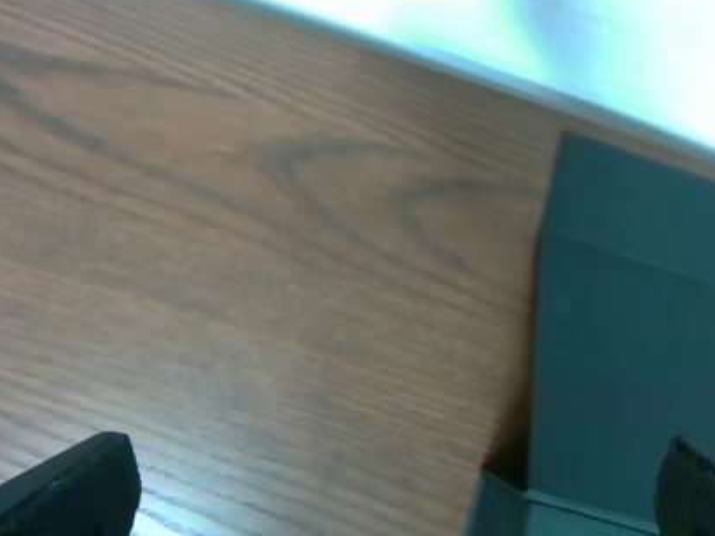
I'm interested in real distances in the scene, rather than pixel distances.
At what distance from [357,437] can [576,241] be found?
7.77 inches

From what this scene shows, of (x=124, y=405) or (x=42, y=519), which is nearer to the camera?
(x=42, y=519)

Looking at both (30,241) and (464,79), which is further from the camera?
(464,79)

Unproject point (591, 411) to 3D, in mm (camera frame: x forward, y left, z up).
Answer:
(311, -132, -81)

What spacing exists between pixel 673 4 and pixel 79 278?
39.5cm

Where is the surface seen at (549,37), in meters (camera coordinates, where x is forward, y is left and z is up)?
(0.378, -0.131, 0.157)

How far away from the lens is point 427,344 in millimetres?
370

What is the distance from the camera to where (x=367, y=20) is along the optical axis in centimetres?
39.8

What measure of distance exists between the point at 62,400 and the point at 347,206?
210mm

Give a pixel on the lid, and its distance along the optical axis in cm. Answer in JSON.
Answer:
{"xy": [686, 351], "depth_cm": 35.0}

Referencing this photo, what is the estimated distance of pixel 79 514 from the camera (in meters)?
0.083

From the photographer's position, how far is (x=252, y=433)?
35.4 centimetres

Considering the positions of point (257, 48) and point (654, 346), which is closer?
point (654, 346)

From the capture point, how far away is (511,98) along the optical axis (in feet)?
1.319

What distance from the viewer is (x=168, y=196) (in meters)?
0.373

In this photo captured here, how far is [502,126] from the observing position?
15.68 inches

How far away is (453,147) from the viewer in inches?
15.46

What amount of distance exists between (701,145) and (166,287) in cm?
39.6
